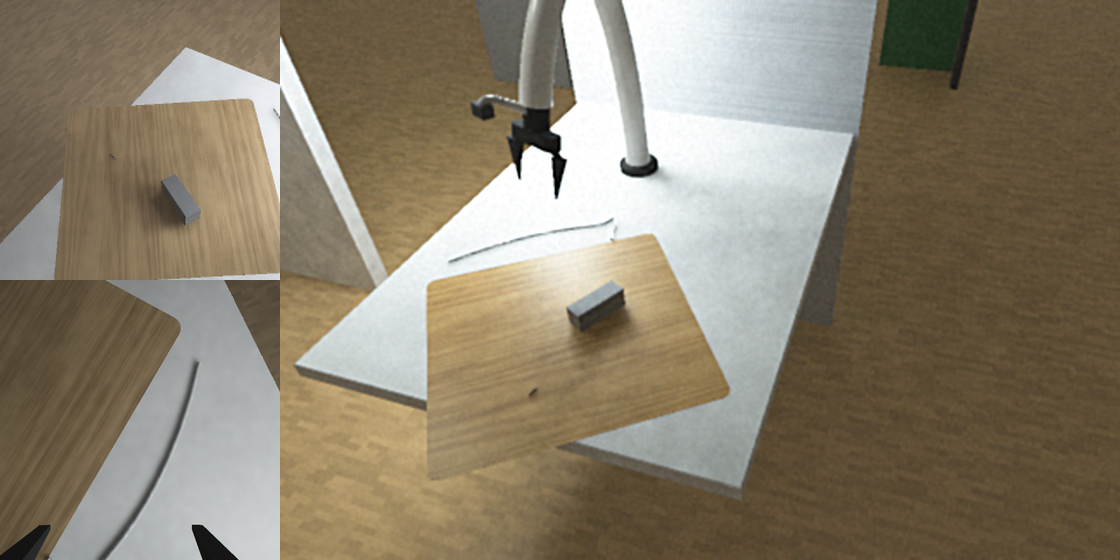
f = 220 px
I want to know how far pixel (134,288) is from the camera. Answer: The camera's distance to pixel (134,288) comes out to 29.9 centimeters.
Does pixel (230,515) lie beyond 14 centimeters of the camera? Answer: Yes
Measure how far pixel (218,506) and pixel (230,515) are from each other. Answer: The distance of pixel (218,506) from pixel (230,515) is about 1.7 centimeters.
